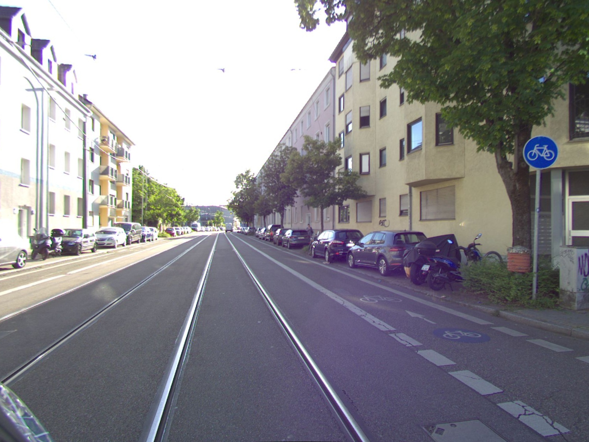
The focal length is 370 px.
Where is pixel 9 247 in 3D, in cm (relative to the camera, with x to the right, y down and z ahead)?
(-1026, 94, 1347)

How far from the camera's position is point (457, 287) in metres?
9.32

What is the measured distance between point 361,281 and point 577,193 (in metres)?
7.18

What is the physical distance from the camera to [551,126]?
31.3 feet

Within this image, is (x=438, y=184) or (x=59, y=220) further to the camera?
(x=59, y=220)

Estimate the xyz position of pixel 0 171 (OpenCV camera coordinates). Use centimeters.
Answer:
(-1512, -248, 1931)

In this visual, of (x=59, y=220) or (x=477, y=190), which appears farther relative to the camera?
(x=59, y=220)

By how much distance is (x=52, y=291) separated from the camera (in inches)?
359

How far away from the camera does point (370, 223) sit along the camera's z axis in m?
21.5

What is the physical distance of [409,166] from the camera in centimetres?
1526

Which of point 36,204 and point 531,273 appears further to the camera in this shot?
point 36,204

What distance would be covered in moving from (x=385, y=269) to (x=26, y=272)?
13.2 m

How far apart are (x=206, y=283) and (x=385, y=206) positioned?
39.9 ft

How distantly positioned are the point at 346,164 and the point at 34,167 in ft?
63.3

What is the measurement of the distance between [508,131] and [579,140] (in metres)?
3.62

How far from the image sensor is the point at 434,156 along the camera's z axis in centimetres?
1389

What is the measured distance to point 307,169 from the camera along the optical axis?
20545mm

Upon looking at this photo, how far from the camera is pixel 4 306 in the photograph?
7.25 m

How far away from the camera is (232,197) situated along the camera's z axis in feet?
263

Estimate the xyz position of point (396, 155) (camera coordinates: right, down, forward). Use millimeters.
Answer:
(5188, -3227, 18469)

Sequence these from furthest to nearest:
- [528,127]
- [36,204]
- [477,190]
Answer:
[36,204] > [477,190] > [528,127]

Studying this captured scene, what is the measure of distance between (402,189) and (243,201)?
5514 cm

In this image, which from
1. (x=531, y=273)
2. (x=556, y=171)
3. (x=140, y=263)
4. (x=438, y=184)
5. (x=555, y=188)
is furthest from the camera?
(x=140, y=263)
